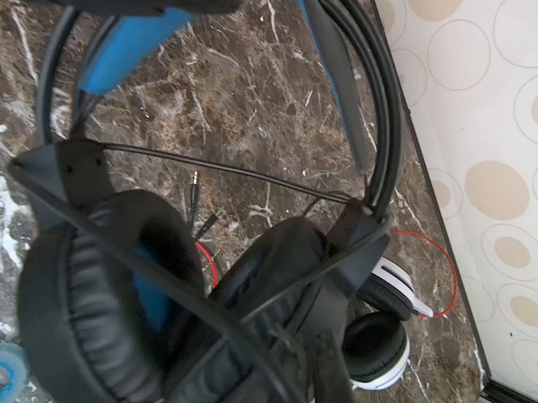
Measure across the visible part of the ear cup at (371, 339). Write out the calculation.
Real size ≈ 8.5 cm
Opposite edges: (362, 316), (385, 374)
Size in pixels = √((385 − 362)² + (374 − 316)²) = 62 px
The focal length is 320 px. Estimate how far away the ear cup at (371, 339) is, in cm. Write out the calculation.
Distance = focal length × real size / size in pixels = 320 × 8.5 / 62 = 43.9 cm
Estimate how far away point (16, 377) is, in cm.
27.3
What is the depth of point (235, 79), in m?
0.413
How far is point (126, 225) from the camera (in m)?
0.157
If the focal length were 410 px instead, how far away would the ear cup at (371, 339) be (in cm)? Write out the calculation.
Distance = focal length × real size / size in pixels = 410 × 8.5 / 62 = 56.2 cm
